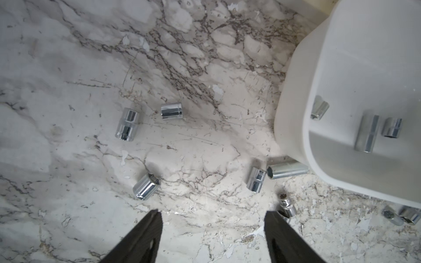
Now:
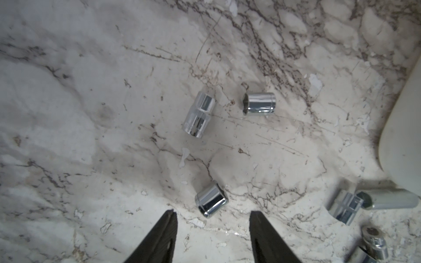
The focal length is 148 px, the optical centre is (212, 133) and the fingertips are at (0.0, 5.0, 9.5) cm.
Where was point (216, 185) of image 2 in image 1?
[149, 176]
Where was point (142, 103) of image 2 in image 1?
[85, 120]
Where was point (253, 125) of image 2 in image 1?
[175, 126]
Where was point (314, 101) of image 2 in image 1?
[219, 104]
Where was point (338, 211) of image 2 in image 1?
[251, 184]
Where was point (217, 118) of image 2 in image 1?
[146, 125]
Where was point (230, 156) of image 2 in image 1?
[160, 152]
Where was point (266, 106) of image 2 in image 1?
[175, 113]
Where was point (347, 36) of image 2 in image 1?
[236, 56]
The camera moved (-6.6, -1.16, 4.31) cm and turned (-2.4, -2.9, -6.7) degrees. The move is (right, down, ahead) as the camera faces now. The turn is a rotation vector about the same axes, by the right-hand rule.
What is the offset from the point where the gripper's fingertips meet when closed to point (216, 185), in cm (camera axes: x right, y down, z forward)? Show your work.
Same point in image 1: (149, 176)
Lens distortion: small
Without the rotation = (149, 176) rotated by (2.4, 2.9, 6.7) degrees = (154, 162)
Shift in x = 154 - 216 = -62 px
Pixels from centre = 154 - 212 = -58 px
Depth = (focal length · move right - pixels from centre · move ahead) / shift = (148 · (-6.6) - (-58) · 4.31) / (-62) = (-976.8 - (-249.98)) / (-62) = -726.82 / (-62) = 11.7 cm
Right of the camera ≈ 0.3 cm
Down from the camera ≈ 3.8 cm
Offset = (right, down, depth) - fingertips = (0.3, 3.8, 11.7) - (0.0, 5.0, 9.5) = (0.3, -1.2, 2.2) cm
Between the fingers? no
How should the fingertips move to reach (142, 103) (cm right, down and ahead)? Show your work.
Same point in image 1: (85, 120)
Lens distortion: small
Without the rotation = (85, 120) rotated by (2.4, 2.9, 6.7) degrees = (99, 101)
Shift in x = 99 - 142 = -43 px
Pixels from centre = 99 - 212 = -113 px
Depth = (focal length · move right - pixels from centre · move ahead) / shift = (148 · (-6.6) - (-113) · 4.31) / (-43) = (-976.8 - (-487.03)) / (-43) = -489.77 / (-43) = 11.4 cm
Right of the camera = (x - centre x) · depth / focal length = (142 - 212) · 11.4 / 148 = -5.4 cm
Down from the camera = (y - centre y) · depth / focal length = (103 - 133) · 11.4 / 148 = -2.3 cm
Offset = (right, down, depth) - fingertips = (-5.4, -2.3, 11.4) - (0.0, 5.0, 9.5) = (-5.4, -7.3, 1.9) cm
Between the fingers? no
